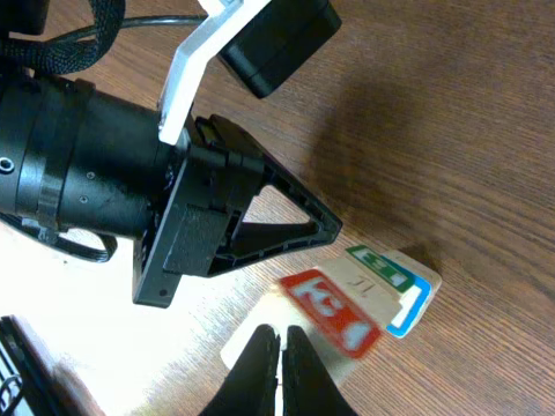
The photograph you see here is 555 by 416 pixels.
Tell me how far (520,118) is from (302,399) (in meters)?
0.176

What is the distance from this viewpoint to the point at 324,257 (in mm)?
227

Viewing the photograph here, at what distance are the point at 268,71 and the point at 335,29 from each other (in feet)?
0.097

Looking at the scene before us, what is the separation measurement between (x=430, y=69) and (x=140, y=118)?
0.491 feet

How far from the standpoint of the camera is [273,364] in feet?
0.251

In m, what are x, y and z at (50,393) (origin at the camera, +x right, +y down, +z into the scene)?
(-0.228, 0.186, 0.374)

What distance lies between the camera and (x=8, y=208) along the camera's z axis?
0.431 feet

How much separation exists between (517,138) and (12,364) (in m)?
0.485

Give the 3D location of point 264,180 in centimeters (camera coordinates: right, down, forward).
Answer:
(-0.6, -1.2, 16.8)

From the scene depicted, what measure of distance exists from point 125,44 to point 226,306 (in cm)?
25.1

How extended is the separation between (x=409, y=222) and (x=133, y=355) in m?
0.252

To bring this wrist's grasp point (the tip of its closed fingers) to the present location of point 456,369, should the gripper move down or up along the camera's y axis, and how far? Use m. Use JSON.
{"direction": "down", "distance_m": 0.046}

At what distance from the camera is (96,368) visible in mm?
341

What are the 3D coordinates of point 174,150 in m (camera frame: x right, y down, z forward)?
(-0.040, -0.022, 0.145)

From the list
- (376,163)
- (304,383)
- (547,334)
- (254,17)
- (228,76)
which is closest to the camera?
(304,383)

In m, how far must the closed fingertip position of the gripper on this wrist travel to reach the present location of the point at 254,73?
0.091

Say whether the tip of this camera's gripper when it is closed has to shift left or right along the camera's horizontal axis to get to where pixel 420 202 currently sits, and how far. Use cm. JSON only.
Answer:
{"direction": "right", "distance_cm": 7.6}

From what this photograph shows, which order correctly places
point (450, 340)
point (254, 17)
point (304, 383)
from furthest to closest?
point (450, 340) → point (254, 17) → point (304, 383)

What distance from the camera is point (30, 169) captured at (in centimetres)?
12.6

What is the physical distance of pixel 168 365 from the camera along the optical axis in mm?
293

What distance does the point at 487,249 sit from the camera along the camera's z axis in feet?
0.593

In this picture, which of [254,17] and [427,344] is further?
[427,344]

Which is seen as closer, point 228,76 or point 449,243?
point 449,243

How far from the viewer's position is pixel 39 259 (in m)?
0.401

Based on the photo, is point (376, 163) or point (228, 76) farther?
point (228, 76)

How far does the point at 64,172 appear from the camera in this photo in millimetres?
129

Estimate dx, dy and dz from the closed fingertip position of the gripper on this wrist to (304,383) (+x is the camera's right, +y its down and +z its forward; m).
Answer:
(0.005, -0.005, -0.031)
